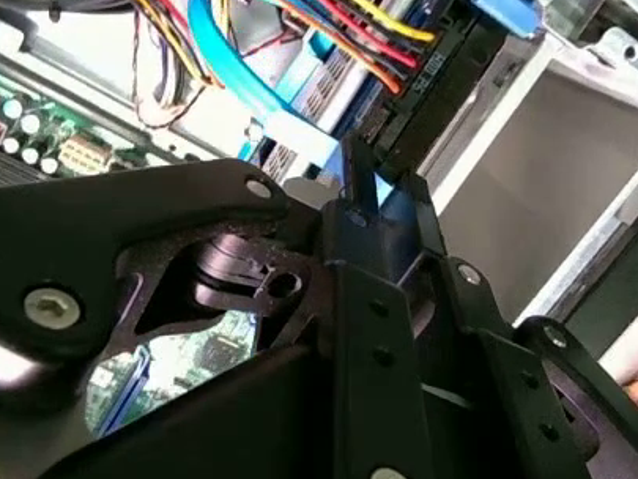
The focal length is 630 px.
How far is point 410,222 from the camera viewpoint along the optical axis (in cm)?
14.0

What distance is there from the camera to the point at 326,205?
0.124m

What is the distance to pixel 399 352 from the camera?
0.087 metres

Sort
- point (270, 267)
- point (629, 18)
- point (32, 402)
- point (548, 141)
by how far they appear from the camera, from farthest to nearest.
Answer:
point (548, 141) > point (629, 18) > point (270, 267) > point (32, 402)

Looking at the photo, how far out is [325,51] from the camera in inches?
8.59

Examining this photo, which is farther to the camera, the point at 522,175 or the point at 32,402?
the point at 522,175

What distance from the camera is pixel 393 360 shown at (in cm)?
8.5

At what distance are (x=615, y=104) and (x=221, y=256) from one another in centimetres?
17.0

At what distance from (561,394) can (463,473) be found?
40 mm

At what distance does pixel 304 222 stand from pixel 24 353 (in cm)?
6.4

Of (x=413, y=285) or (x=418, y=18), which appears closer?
(x=413, y=285)

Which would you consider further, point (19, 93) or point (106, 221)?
point (19, 93)

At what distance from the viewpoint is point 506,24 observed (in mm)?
152

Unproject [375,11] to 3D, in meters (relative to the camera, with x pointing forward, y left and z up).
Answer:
(0.149, -0.014, 0.055)

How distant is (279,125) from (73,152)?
0.165 meters

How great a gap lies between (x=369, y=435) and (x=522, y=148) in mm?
225

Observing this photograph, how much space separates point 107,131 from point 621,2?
230 mm

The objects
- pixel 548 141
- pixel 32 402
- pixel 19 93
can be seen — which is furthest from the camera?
pixel 19 93

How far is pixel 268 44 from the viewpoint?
296 mm

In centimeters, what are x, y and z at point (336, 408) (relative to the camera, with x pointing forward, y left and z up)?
(7.4, -0.2, -2.0)

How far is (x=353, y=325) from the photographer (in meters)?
0.088

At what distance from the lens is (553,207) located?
227 mm

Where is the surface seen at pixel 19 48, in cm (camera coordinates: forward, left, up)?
(28.6, 13.7, 8.8)
